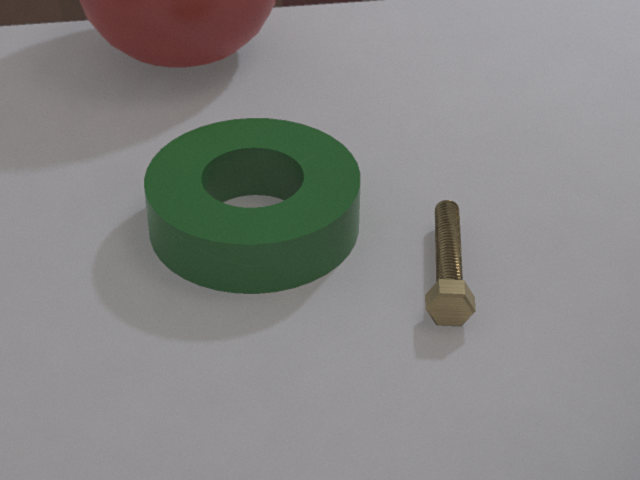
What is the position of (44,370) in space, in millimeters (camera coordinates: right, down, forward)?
(-76, 36, 319)

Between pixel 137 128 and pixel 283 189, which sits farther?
pixel 137 128

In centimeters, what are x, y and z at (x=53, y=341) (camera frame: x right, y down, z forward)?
(-7.6, 2.9, 32.8)

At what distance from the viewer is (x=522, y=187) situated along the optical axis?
0.388m

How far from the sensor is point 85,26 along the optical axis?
47.3 centimetres

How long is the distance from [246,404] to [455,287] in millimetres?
68

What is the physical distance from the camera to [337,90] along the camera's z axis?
0.436 metres

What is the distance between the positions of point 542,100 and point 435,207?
89 millimetres

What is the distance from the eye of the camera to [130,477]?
11.43 inches

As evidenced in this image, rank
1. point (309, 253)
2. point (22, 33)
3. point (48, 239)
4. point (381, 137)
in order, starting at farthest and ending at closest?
point (22, 33) > point (381, 137) > point (48, 239) > point (309, 253)

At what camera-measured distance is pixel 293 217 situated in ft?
1.125

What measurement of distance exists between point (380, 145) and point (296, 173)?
0.049m

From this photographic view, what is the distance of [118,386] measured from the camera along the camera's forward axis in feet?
1.033

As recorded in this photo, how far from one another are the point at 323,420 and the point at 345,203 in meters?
0.073

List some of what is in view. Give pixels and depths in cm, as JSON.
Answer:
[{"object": "bolt", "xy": [450, 285], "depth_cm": 32.9}]

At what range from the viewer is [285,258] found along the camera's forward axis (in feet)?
1.111

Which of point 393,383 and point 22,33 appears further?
point 22,33

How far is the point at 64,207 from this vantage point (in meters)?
0.378
